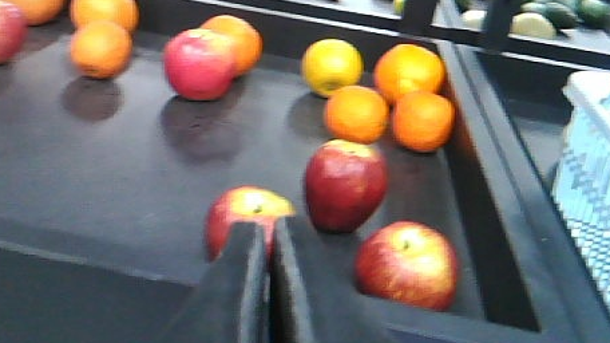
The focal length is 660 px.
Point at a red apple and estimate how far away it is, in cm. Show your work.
Location: (405, 260)
Endpoints: (359, 250), (456, 273)
Size in pixels = √((456 − 359)² + (273 − 250)²) = 100 px
Real size ≈ 7.2 cm
Depth = focal length × real size / size in pixels = 660 × 7.2 / 100 = 47.5 cm
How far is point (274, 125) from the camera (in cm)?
84.3
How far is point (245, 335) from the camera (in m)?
0.081
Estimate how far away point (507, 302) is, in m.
0.510
